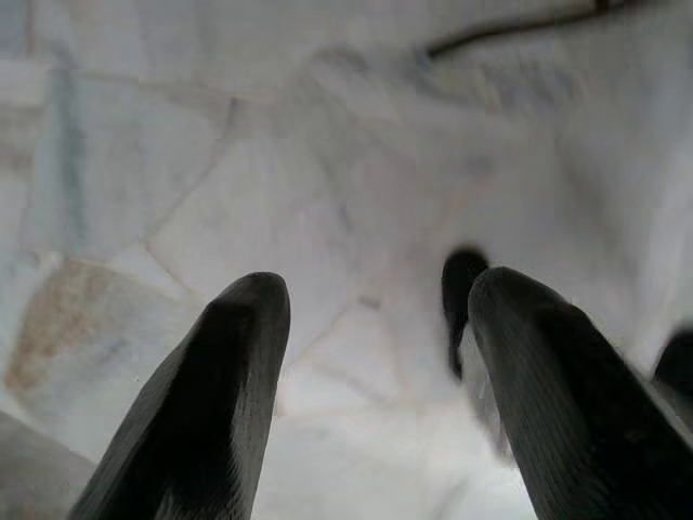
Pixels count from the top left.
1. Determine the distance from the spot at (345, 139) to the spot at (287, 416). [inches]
The distance is about 17.9 in.
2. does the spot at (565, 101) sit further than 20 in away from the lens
Yep.
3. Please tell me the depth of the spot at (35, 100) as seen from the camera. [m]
About 0.861 m from the camera.
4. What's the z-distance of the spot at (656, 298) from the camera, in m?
0.619 m, roughly.
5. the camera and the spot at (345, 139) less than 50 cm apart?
Nope.
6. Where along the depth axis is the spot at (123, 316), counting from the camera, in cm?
Roughly 79.4 cm from the viewpoint.
